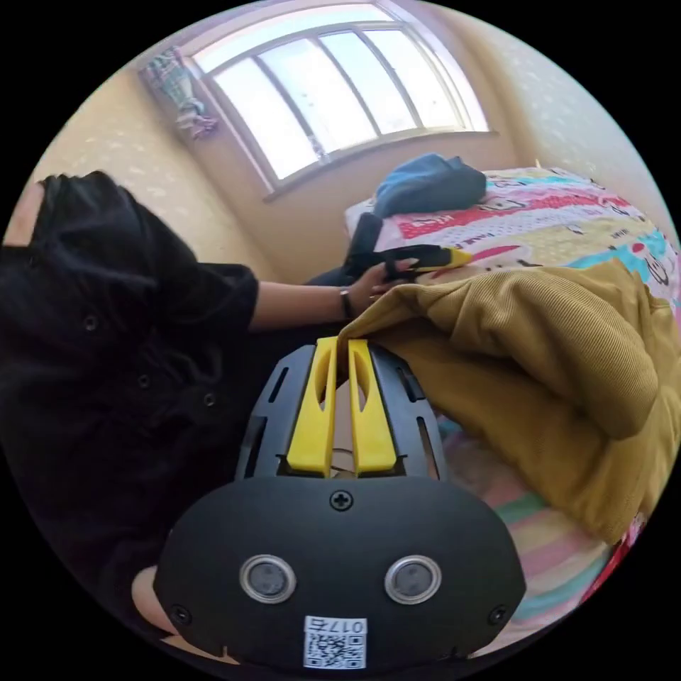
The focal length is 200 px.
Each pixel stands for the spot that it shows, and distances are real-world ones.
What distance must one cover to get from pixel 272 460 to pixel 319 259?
1679mm

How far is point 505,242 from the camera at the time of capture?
0.852ft

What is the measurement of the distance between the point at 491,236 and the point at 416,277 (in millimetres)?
204

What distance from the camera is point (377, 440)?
0.214 feet

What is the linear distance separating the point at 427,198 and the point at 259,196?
1.308 metres

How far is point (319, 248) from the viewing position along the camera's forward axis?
1.487m

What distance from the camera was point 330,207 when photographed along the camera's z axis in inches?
50.20

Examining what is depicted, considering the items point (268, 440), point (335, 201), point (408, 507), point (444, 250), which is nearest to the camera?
point (408, 507)

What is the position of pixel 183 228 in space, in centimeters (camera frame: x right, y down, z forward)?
(-86.1, -64.9, 77.8)

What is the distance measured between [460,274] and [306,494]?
31.6 cm

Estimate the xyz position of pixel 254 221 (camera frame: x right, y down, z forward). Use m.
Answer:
(-0.670, -0.982, 1.302)

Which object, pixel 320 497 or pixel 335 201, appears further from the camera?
pixel 335 201

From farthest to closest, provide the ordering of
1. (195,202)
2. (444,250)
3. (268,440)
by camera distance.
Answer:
1. (195,202)
2. (444,250)
3. (268,440)

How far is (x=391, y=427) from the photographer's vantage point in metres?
0.070

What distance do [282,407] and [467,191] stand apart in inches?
28.65

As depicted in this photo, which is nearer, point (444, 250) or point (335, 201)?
point (444, 250)

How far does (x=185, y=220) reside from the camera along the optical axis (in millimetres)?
792

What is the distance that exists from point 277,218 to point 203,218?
55.9 centimetres

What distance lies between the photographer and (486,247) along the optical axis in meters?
0.266

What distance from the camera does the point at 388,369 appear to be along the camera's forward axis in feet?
0.308

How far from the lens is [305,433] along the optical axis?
67 mm

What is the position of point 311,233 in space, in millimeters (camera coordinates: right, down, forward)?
(-222, -882, 1403)

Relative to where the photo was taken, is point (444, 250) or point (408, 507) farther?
point (444, 250)
